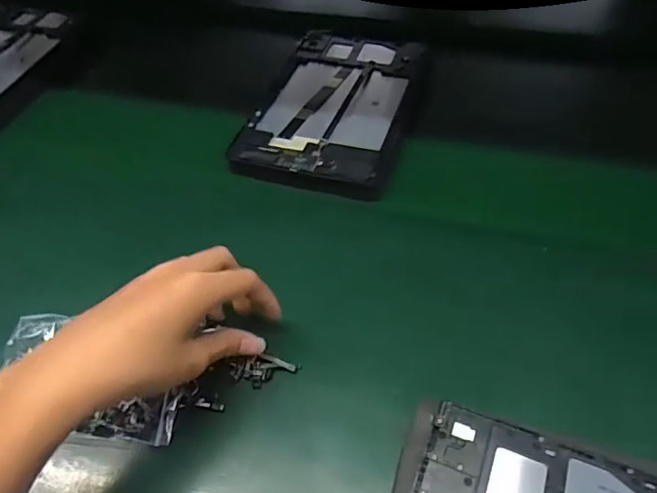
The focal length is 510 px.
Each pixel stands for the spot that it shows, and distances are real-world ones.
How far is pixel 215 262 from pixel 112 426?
124mm

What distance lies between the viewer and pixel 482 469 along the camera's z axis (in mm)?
284

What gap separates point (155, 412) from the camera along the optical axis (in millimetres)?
332

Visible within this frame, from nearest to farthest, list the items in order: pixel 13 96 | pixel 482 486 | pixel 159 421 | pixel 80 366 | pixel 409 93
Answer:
pixel 80 366 → pixel 482 486 → pixel 159 421 → pixel 409 93 → pixel 13 96

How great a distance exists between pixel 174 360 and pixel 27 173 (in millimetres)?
352

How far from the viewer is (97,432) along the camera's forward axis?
328 millimetres

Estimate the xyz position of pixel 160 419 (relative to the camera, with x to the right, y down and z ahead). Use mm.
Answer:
(-107, 110, 325)

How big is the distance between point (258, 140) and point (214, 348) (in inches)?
9.81

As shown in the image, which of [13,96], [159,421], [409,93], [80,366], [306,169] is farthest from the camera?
[13,96]

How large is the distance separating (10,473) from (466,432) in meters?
0.236

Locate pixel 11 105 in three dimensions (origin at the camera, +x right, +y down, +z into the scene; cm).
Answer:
(-36.3, -16.2, 58.6)

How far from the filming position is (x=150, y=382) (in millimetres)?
280

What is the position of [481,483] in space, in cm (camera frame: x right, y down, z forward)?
(8.4, 13.0, 28.0)

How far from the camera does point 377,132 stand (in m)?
0.500

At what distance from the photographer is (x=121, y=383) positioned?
0.874 feet

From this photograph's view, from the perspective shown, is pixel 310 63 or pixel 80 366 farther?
pixel 310 63

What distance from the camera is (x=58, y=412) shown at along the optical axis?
0.244 metres

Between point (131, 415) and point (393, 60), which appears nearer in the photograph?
point (131, 415)

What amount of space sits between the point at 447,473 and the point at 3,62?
688 mm

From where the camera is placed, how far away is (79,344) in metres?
0.259

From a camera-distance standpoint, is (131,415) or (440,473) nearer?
(440,473)

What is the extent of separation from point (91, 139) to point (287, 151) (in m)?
0.236

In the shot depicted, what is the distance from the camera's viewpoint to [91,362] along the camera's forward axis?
0.837 feet
